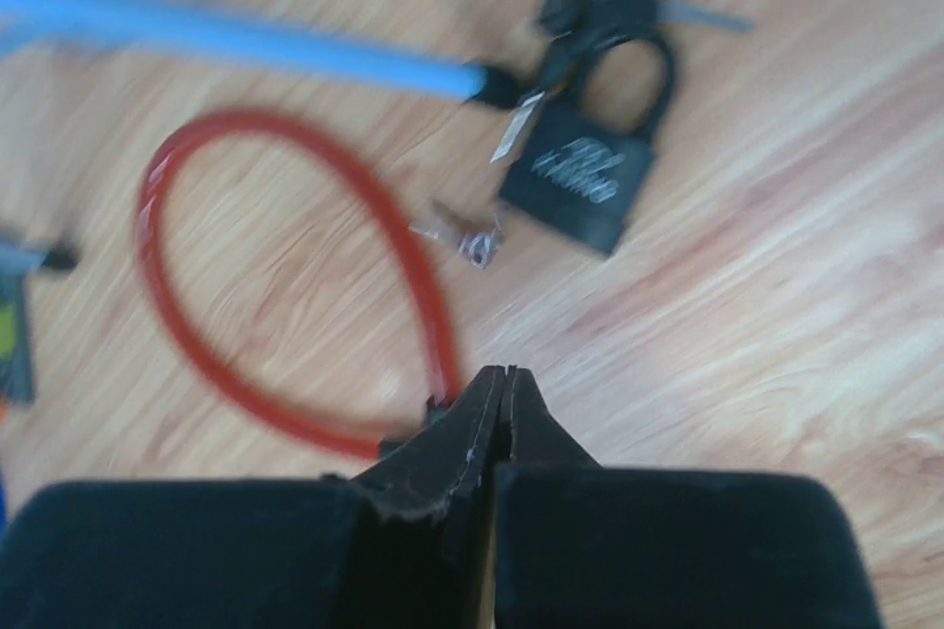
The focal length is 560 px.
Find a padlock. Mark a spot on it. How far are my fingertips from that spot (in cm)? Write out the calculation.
Where the fingertips would meet: pixel (498, 379), depth ≈ 14.9 cm
Padlock: pixel (578, 171), depth ≈ 22.3 cm
Forward = object depth − fingertip depth = 22.3 − 14.9 = 7.4 cm
Right of the fingertips ≈ 2.9 cm
Down from the fingertips ≈ -7.4 cm
Straight-line distance = √(forward² + right² + down²) = √(7.4² + 2.9² + (-7.4)²) = 10.9 cm
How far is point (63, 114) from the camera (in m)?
0.320
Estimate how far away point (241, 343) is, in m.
0.334
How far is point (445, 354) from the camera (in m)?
0.292
